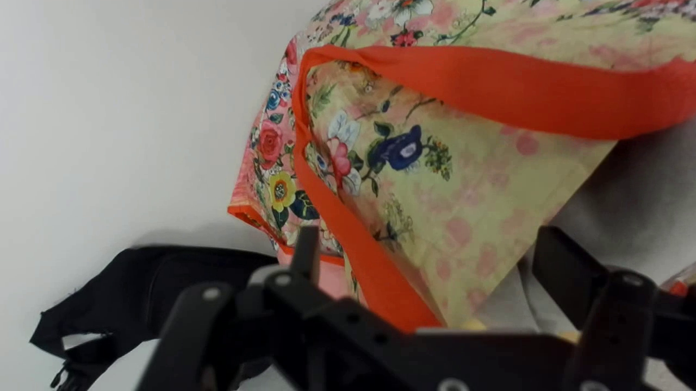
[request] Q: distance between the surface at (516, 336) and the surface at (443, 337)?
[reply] approx. 1.7cm
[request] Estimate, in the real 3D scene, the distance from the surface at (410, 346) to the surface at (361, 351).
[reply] approx. 1.0cm
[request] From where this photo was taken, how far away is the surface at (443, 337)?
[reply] approx. 9.4cm
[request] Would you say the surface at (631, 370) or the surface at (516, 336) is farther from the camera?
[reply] the surface at (516, 336)
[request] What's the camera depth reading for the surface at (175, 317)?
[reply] approx. 9.8cm
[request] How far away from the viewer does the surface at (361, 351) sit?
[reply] approx. 8.1cm
